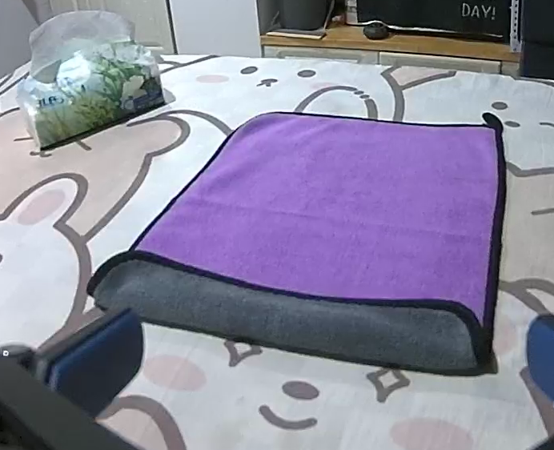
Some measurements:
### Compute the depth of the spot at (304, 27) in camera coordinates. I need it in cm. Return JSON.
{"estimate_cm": 239.1}

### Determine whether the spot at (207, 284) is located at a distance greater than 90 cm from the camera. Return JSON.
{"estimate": false}

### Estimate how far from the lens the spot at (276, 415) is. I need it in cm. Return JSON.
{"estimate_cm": 35.9}

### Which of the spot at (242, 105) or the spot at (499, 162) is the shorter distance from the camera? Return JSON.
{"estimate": "spot at (499, 162)"}

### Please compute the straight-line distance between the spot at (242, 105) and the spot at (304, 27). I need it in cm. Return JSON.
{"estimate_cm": 180.6}

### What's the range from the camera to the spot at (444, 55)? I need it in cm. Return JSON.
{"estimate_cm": 213.0}

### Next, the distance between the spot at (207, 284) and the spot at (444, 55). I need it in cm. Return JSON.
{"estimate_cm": 194.6}

